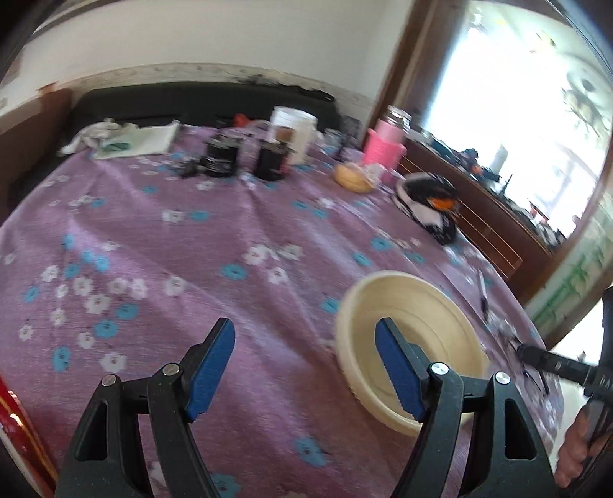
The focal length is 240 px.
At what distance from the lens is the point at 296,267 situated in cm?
24.3

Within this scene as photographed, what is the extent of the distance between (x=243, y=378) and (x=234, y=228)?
0.169m

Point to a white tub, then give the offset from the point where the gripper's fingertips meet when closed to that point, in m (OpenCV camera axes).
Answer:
[292, 130], offset (-0.021, -0.251, 0.225)

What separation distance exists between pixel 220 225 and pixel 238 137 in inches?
7.57

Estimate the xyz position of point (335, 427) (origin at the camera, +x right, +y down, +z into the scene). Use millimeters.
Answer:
(21, 119, 133)

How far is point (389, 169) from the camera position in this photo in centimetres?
48.9

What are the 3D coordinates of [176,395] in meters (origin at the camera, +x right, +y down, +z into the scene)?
(-0.043, 0.046, 0.061)

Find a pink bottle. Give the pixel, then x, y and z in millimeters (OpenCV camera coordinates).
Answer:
[383,149], at (173, -240, 463)

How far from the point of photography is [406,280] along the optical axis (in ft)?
0.652

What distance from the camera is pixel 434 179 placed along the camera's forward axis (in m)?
0.422

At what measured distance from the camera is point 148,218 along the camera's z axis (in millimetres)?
230

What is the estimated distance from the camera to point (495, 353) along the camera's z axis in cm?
22.1

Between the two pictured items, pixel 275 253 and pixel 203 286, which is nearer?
pixel 203 286

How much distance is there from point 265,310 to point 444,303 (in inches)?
6.56

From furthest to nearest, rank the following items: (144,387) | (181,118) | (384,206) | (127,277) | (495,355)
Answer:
1. (181,118)
2. (384,206)
3. (495,355)
4. (127,277)
5. (144,387)

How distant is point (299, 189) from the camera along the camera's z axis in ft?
1.227

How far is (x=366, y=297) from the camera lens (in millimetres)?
186

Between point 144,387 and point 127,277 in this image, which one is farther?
point 127,277

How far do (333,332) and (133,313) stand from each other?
0.173m

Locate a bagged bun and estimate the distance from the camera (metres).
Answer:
[353, 177], 0.431 metres

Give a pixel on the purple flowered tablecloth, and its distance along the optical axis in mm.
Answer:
(172, 245), 214 mm

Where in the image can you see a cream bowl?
[412, 338]
